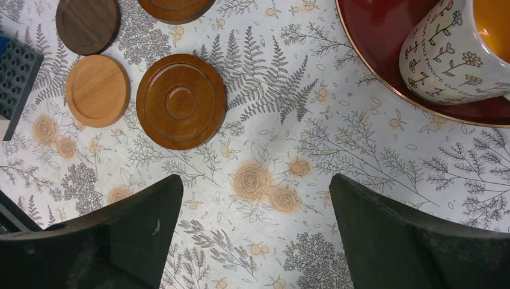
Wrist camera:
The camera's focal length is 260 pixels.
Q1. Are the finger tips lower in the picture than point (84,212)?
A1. no

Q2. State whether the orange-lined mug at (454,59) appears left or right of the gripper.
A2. right

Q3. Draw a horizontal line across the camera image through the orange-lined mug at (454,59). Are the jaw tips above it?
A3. no

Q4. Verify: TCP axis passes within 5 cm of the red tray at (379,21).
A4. no

